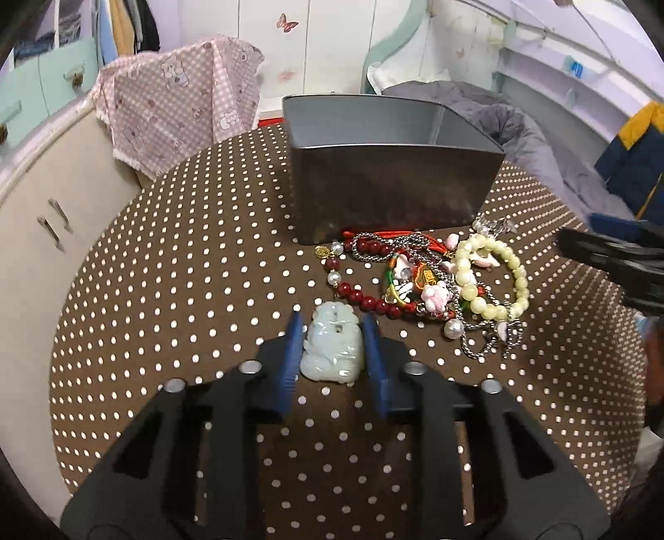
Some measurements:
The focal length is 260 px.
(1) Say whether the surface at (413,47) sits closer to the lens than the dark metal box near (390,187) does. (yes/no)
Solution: No.
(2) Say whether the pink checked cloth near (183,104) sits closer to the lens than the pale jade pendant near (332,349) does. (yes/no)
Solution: No.
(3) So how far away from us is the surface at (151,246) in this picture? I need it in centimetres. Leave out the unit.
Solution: 15.1
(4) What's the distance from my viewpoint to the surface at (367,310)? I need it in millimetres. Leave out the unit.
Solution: 135
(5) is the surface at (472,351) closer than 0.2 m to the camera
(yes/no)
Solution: Yes.
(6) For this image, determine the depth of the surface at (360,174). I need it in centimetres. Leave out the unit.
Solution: 12.4
